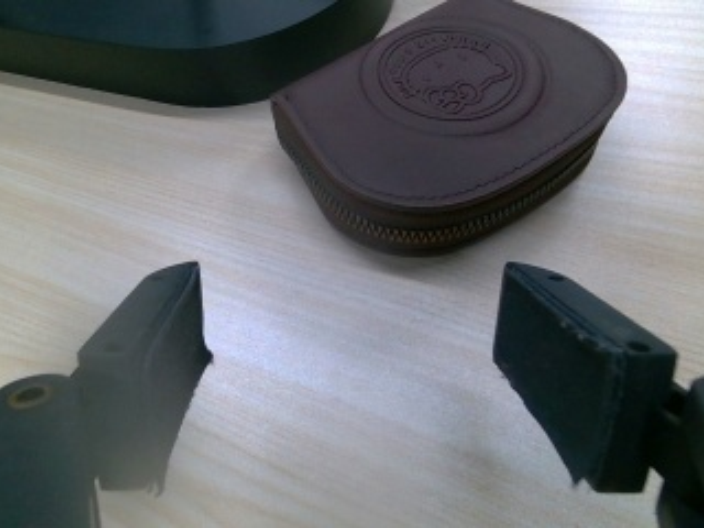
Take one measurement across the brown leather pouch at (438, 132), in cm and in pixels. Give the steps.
Physical size ≈ 10.8 cm
Opposite edges: (317, 197), (604, 44)
Size in pixels = √((604 - 317)² + (197 - 44)²) = 325 px
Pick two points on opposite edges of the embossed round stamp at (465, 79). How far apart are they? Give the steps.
Physical size ≈ 5.7 cm
Opposite edges: (364, 79), (542, 79)
Size in pixels = 542 - 364 = 178 px
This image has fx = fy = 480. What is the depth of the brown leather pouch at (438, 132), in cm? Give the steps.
Distance = focal length × physical size / size in pixels = 480 × 10.8 / 325 = 16.0 cm
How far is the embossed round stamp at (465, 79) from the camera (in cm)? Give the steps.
Distance = focal length × physical size / size in pixels = 480 × 5.7 / 178 = 15.4 cm
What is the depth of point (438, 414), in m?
0.13
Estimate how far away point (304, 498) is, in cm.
12.4
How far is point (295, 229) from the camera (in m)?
0.17
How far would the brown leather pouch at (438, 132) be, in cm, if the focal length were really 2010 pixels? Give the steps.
Distance = focal length × physical size / size in pixels = 2010 × 10.8 / 325 = 66.8 cm
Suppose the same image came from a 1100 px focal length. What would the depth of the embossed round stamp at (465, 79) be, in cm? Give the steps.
Distance = focal length × physical size / size in pixels = 1100 × 5.7 / 178 = 35.2 cm
